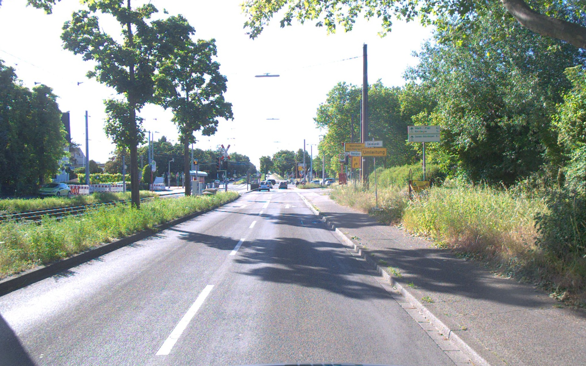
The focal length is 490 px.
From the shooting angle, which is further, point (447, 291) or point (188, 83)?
point (188, 83)

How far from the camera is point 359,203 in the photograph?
72.2ft

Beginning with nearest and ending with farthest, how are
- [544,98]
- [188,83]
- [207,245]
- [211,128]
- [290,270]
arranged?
1. [290,270]
2. [207,245]
3. [544,98]
4. [188,83]
5. [211,128]

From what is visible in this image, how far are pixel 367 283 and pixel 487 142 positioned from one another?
1811cm

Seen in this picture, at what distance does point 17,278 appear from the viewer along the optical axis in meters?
7.22

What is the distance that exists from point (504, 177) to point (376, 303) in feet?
67.9

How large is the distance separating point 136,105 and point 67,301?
12709 mm

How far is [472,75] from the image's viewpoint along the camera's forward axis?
21.5 metres

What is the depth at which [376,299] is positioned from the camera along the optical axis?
21.9 ft

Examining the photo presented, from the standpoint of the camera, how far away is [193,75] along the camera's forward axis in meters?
27.9

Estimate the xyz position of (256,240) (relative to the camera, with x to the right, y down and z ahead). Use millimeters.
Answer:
(-1101, 1528, 13025)

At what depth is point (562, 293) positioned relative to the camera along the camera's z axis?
6.06 meters

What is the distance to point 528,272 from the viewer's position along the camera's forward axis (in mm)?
7030

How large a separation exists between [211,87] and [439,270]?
2175 cm

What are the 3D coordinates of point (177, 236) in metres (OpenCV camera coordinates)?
(-3.40, 1.53, 13.88)

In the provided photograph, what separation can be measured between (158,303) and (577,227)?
551cm

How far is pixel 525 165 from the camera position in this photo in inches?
867

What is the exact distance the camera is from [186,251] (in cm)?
1094

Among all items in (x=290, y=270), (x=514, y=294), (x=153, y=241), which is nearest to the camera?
(x=514, y=294)

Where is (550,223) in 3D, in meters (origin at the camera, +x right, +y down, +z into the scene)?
(3.76, 0.61, 7.34)

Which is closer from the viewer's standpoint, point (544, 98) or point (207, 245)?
point (207, 245)

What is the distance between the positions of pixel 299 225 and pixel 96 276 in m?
9.88
